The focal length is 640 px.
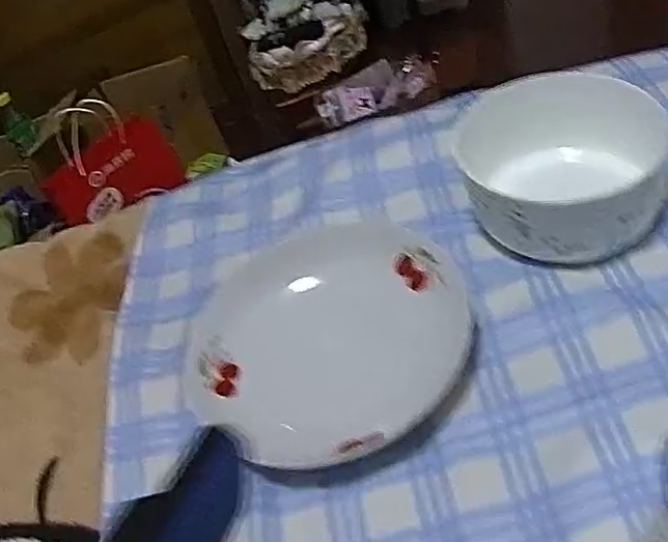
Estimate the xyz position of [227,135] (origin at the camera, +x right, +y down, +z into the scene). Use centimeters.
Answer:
(-26.2, -32.2, 150.6)

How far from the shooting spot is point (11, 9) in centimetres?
134.1

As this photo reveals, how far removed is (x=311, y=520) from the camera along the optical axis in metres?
0.34

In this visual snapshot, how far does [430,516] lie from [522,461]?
58 mm

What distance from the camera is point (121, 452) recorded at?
1.347 ft

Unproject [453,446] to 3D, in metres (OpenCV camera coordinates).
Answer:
(0.065, 0.098, 0.344)

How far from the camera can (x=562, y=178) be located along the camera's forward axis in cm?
45.5

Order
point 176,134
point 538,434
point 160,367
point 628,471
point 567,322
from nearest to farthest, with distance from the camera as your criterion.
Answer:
1. point 628,471
2. point 538,434
3. point 567,322
4. point 160,367
5. point 176,134

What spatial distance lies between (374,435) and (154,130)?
89.9cm

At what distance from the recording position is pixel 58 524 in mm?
389

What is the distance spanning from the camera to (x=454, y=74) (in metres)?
1.44

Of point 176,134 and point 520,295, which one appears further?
point 176,134

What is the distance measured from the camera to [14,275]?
2.006 feet

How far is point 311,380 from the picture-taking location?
408 mm

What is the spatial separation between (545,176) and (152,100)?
1.02 metres

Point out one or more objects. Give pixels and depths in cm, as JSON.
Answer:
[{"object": "checked tablecloth", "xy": [571, 335], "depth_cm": 36.2}]

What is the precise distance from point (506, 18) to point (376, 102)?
652mm

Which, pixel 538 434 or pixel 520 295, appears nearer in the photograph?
pixel 538 434
